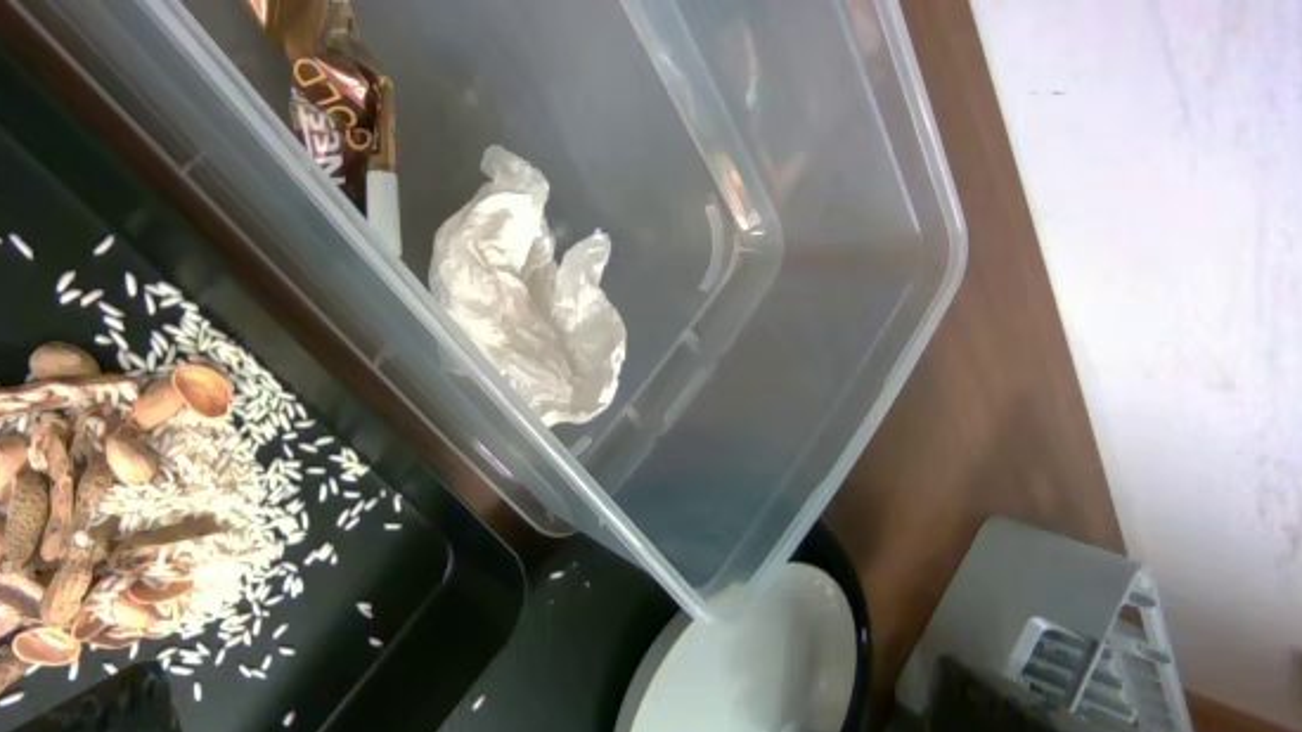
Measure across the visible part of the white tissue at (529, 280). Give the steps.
Real span ≈ 7.3 cm
Edges: (464, 209), (618, 376)
Apparent span = √((618 − 464)² + (376 − 209)²) = 227 px
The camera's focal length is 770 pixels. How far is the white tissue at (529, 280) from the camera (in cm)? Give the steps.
Depth = focal length × real span ÷ apparent span = 770 × 7.3 ÷ 227 = 24.8 cm
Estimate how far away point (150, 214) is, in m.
0.223
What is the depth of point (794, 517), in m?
0.268
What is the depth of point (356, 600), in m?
0.288
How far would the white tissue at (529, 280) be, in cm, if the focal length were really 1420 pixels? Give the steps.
Depth = focal length × real span ÷ apparent span = 1420 × 7.3 ÷ 227 = 45.7 cm
